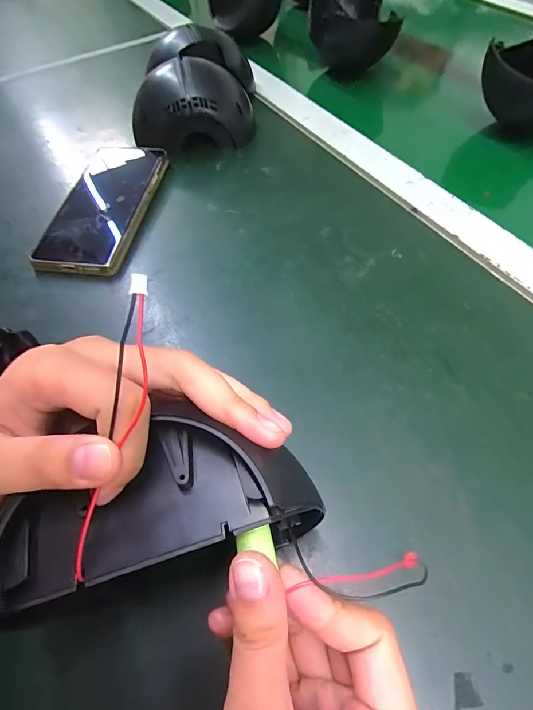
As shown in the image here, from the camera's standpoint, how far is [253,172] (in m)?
0.386

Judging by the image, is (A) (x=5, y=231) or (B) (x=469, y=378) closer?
(B) (x=469, y=378)

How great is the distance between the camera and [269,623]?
123 millimetres

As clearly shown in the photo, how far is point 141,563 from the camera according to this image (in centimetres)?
13.9

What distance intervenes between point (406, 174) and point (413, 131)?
1.325m

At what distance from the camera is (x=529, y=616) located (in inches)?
7.21

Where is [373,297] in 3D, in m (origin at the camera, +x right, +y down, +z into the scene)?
(0.082, -0.044, 0.298)

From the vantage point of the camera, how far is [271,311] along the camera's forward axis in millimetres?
295

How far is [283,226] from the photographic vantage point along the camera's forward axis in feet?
1.131

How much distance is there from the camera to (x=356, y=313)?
0.955ft

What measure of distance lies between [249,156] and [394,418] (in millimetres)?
310

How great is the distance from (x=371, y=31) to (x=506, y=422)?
47.3 cm

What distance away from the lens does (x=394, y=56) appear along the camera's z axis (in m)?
1.130

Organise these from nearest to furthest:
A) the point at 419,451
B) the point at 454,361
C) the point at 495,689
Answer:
1. the point at 495,689
2. the point at 419,451
3. the point at 454,361

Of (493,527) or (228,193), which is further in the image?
(228,193)

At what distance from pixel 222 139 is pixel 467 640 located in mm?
434

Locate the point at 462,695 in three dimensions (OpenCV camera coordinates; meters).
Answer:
(0.085, 0.148, 0.169)

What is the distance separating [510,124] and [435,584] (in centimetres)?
46.0

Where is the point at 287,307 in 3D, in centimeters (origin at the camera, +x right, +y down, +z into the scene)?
(1.6, -3.6, 29.5)

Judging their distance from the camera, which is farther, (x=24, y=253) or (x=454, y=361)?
(x=24, y=253)

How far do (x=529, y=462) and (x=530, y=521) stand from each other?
3.2 cm

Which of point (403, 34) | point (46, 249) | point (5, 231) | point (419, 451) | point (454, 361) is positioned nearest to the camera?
point (419, 451)

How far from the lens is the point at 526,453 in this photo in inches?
8.73
